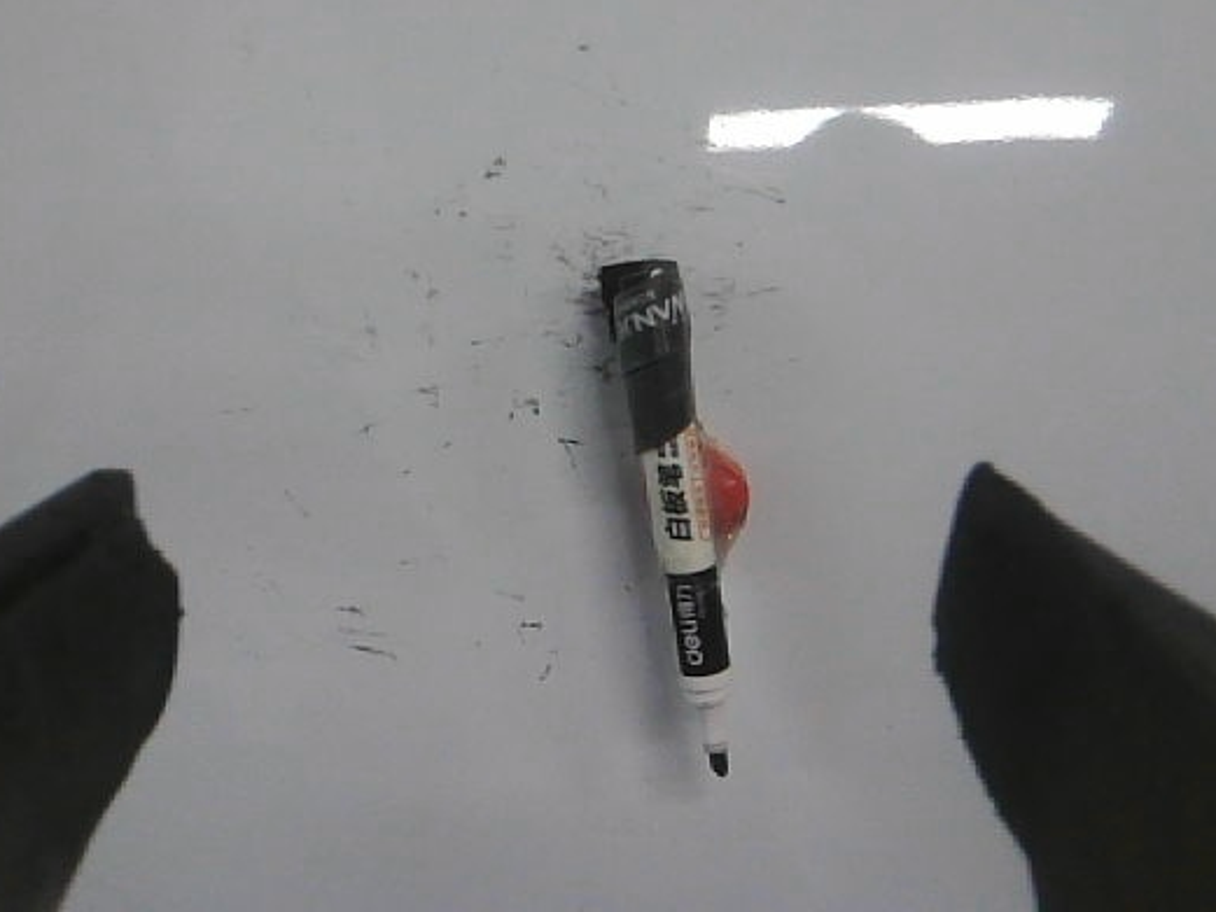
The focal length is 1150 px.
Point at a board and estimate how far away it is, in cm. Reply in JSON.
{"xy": [241, 73], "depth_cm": 32.0}
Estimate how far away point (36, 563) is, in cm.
8.9
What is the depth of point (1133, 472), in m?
0.32
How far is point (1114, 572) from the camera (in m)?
0.10
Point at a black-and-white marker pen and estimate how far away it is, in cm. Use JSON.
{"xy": [675, 495], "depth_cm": 29.9}
